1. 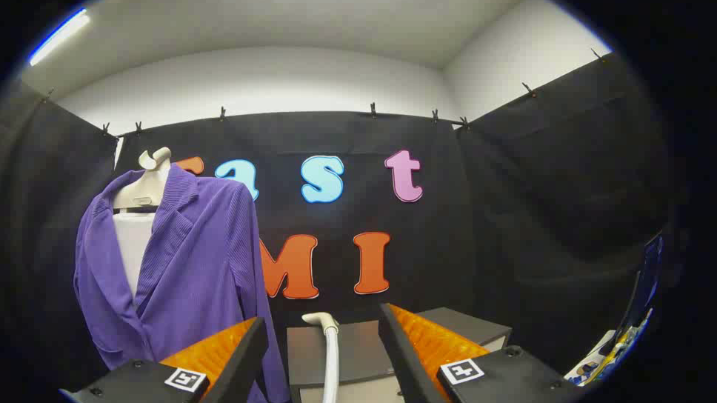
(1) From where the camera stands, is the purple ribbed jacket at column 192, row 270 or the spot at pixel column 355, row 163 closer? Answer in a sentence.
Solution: Checking the purple ribbed jacket at column 192, row 270 against the spot at pixel column 355, row 163, the one with less depth is the purple ribbed jacket at column 192, row 270.
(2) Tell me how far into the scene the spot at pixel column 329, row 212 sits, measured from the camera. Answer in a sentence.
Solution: The distance from the camera to the spot at pixel column 329, row 212 is 1.059 meters.
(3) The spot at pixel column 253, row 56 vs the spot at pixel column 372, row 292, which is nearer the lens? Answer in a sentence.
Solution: Comparing how far the spot at pixel column 253, row 56 and the spot at pixel column 372, row 292 are from the camera, the nearer is the spot at pixel column 372, row 292.
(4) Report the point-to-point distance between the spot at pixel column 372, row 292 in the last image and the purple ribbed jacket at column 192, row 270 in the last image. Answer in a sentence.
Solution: The Euclidean distance from the spot at pixel column 372, row 292 in the last image to the purple ribbed jacket at column 192, row 270 in the last image measures 0.866 meters.
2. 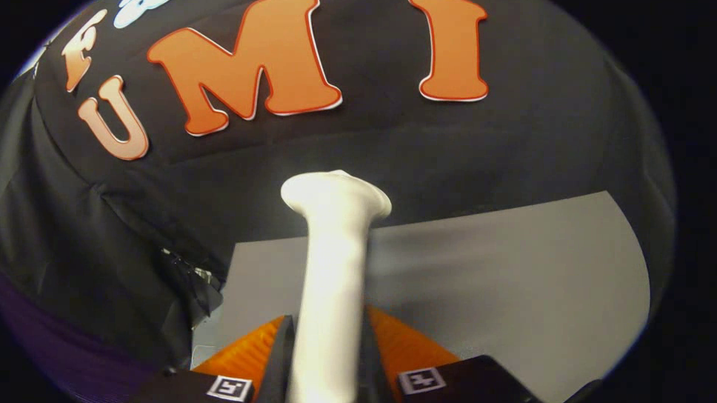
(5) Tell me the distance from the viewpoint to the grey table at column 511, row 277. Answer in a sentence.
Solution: The camera is separated from the grey table at column 511, row 277 by 0.187 meters.
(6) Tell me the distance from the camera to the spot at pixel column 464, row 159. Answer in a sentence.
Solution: Judging by eye, the spot at pixel column 464, row 159 is 0.585 meters from the camera.
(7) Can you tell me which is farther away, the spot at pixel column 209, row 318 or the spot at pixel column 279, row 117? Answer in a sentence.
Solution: Given the spot at pixel column 209, row 318 and the spot at pixel column 279, row 117, the farther one from the lens is the spot at pixel column 209, row 318.
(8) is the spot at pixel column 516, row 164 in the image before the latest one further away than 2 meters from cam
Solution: no
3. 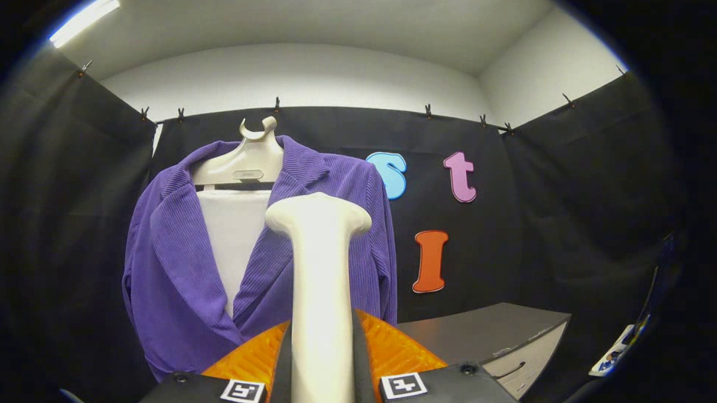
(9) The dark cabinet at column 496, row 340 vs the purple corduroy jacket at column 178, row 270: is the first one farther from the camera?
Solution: yes
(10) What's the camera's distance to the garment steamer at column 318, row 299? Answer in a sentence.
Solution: The distance from the camera to the garment steamer at column 318, row 299 comes out to 0.116 meters.
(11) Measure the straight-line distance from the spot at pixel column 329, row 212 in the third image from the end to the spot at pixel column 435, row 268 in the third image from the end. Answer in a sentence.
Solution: The direct distance between the spot at pixel column 329, row 212 in the third image from the end and the spot at pixel column 435, row 268 in the third image from the end works out to 0.607 meters.
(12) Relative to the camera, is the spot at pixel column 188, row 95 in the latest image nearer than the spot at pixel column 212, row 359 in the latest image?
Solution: no
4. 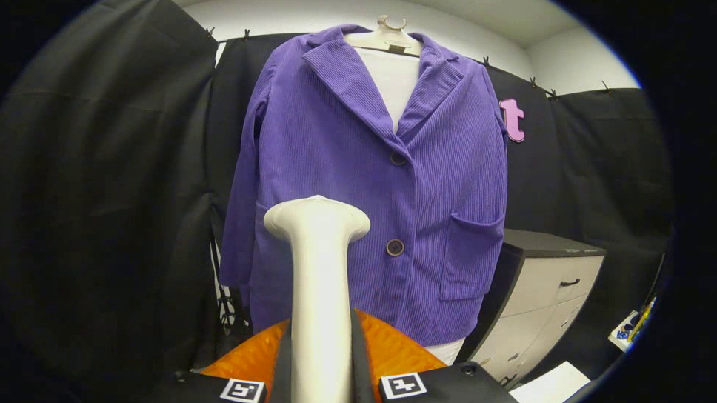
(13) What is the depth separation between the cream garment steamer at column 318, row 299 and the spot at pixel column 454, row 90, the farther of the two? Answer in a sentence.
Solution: From the camera, the spot at pixel column 454, row 90 is more distant than the cream garment steamer at column 318, row 299 by 0.230 meters.
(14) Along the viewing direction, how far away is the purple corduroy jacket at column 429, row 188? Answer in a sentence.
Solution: The estimated depth of the purple corduroy jacket at column 429, row 188 from the camera is 0.319 meters.
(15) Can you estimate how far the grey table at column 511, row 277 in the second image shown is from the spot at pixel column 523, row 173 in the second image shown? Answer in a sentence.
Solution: The real-world distance between the spot at pixel column 523, row 173 in the second image shown and the grey table at column 511, row 277 in the second image shown is approximately 0.579 meters.
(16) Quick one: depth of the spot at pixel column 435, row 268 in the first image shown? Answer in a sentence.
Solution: Seen from the camera, the spot at pixel column 435, row 268 in the first image shown lies at a depth of 1.110 meters.
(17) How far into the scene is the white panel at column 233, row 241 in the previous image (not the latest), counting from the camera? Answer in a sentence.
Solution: Judging by eye, the white panel at column 233, row 241 in the previous image (not the latest) is 0.299 meters from the camera.
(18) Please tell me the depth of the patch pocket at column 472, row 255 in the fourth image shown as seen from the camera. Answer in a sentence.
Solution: The patch pocket at column 472, row 255 in the fourth image shown sits 0.326 meters from the camera.
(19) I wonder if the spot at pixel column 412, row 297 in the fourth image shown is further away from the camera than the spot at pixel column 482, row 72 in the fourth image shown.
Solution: no
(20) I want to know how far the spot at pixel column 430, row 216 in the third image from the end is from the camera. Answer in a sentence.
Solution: The estimated depth of the spot at pixel column 430, row 216 in the third image from the end from the camera is 0.741 meters.
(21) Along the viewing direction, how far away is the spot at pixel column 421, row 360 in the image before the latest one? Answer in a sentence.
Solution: Along the camera's viewing axis, the spot at pixel column 421, row 360 in the image before the latest one is 0.078 meters out.
